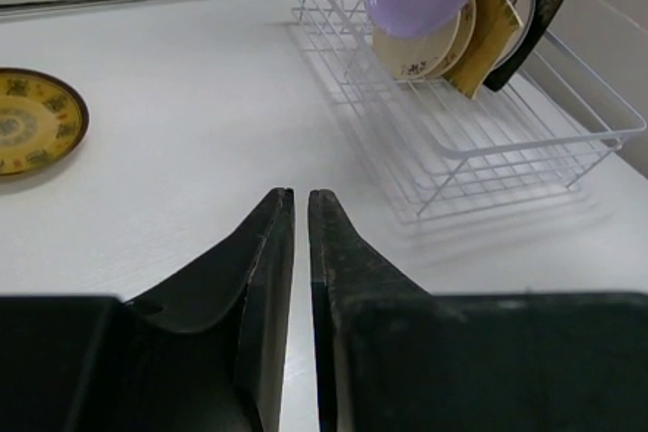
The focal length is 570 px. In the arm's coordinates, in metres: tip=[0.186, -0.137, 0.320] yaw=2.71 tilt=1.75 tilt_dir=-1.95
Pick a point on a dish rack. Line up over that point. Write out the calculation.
Dish rack: at (449, 153)
Where the gripper would land: below the picture
Error right in the picture ~ 0.188 m
Error up in the picture ~ 0.296 m
Picture right, in the arm's axes = (cos(yaw), sin(yaw)) = (cos(2.71), sin(2.71)) = (-0.908, 0.418)
Picture up, in the arm's axes = (-sin(yaw), cos(yaw)) = (-0.418, -0.908)
Move = error right * picture right + error up * picture up = 0.188 * (-0.908, 0.418) + 0.296 * (-0.418, -0.908) = (-0.294, -0.190) m
Goal = tip + move = (0.186, -0.137) + (-0.294, -0.190) = (-0.108, -0.327) m
Length of the move = sqrt((-0.294)**2 + (-0.190)**2) = 0.350 m
Lined up already (within 0.02 m)? 0.350 >= 0.02, so no
